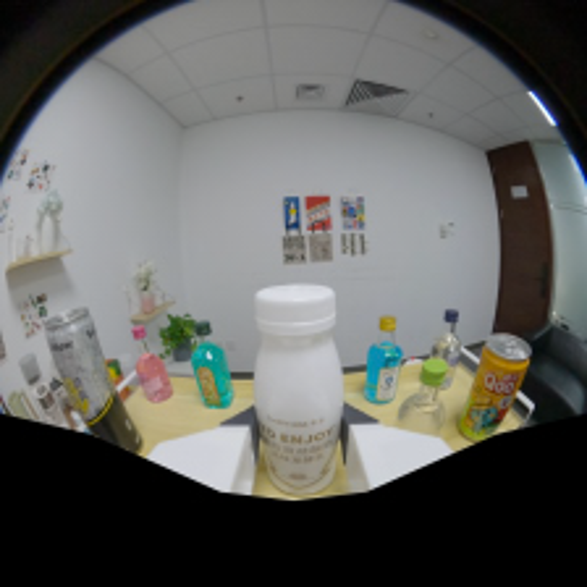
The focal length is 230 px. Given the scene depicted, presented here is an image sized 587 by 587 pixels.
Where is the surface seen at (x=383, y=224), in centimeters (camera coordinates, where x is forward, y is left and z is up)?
(184.5, -79.6, 62.7)

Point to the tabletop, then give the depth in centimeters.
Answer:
(368, 420), 9.8 centimeters

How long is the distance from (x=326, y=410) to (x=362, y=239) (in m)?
1.94

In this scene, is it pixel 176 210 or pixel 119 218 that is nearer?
pixel 119 218

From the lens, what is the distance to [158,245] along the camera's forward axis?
58.78 inches

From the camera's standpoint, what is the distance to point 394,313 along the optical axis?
200.9cm

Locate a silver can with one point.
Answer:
(82, 370)

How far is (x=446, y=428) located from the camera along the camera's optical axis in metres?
0.16

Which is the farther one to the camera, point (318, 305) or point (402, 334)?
point (402, 334)

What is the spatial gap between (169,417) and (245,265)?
1.77 metres

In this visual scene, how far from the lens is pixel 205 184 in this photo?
1.75 m

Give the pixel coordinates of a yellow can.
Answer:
(493, 386)

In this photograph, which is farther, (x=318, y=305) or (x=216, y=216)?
(x=216, y=216)

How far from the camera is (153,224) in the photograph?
1402 millimetres

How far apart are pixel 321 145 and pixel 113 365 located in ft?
6.92

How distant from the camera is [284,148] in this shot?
170.1cm

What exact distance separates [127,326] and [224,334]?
1.01 m

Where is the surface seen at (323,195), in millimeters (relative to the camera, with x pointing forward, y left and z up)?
(1794, -253, 843)

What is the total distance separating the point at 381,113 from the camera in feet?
5.18

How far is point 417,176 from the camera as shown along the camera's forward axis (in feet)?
5.73
